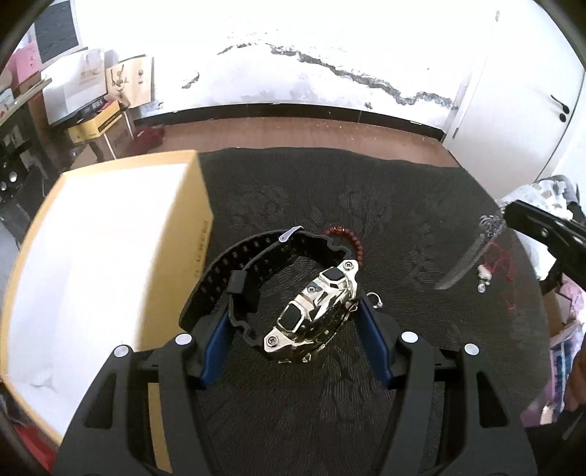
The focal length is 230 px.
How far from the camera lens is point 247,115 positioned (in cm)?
136.3

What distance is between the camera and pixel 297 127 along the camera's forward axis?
1337 mm

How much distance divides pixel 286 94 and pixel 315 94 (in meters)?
0.194

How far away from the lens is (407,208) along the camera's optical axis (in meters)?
0.339

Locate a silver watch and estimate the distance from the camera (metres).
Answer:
(315, 315), 0.080 metres

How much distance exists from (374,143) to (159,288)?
58.73 inches

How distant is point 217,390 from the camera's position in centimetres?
17.4

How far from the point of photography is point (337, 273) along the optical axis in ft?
0.294

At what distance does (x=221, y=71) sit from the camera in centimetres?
107.6

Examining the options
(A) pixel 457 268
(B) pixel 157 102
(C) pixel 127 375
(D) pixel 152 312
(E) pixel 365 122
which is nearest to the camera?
(C) pixel 127 375

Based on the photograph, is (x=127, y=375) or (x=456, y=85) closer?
(x=127, y=375)

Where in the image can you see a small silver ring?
(375, 298)

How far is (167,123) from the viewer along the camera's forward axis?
4.230 feet

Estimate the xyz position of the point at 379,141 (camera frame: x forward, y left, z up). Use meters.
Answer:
(1.353, -0.584, 0.653)

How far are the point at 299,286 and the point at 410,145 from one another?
1.606 m

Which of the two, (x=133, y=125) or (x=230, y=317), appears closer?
(x=230, y=317)

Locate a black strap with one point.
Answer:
(250, 253)

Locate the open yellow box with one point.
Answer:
(99,264)

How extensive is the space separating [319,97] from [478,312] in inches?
59.28

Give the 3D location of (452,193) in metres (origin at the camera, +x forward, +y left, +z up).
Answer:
(0.384, -0.336, 0.091)

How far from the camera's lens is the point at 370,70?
3.708 ft
